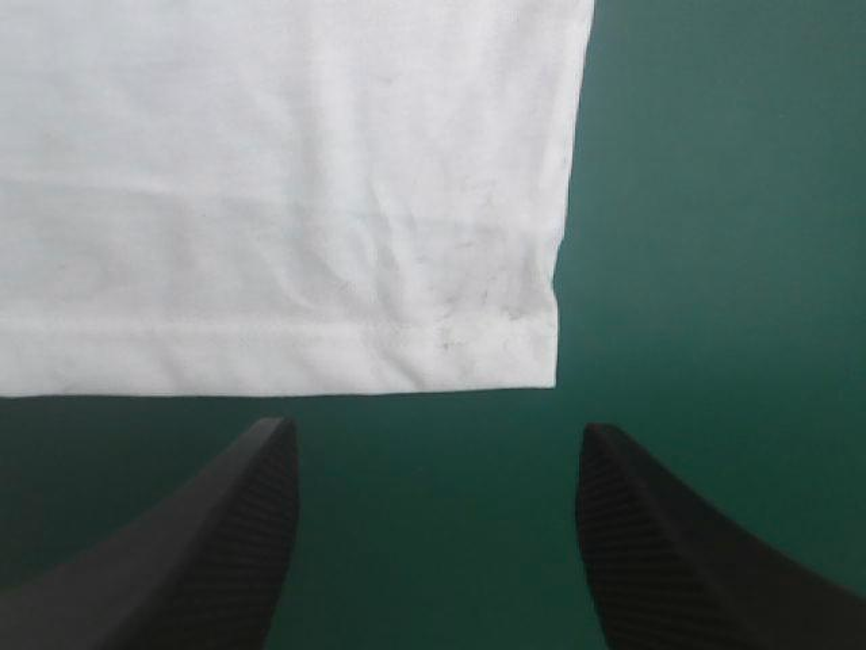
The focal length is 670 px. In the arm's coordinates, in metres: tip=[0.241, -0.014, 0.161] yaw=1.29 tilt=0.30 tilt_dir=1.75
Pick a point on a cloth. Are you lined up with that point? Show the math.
Cloth: pixel (265, 197)
Where the gripper would land: (359, 336)
Gap right in the image ≈ -0.026 m
Gap up in the image ≈ 0.043 m
Image right, in the arm's axes = (cos(yaw), sin(yaw)) = (cos(1.29), sin(1.29)) = (0.277, 0.961)
Image up, in the arm's axes = (-sin(yaw), cos(yaw)) = (-0.961, 0.277)
Move = gap right × image right + gap up × image up = -0.026 × (0.277, 0.961) + 0.043 × (-0.961, 0.277) = (-0.049, -0.013) m
New position = tip + move = (0.241, -0.014) + (-0.049, -0.013) = (0.192, -0.027) m
Length of the move = √((-0.049)² + (-0.013)²) = 0.051 m
Lined up (within 0.02 m)? 0.051 ≥ 0.02, so no
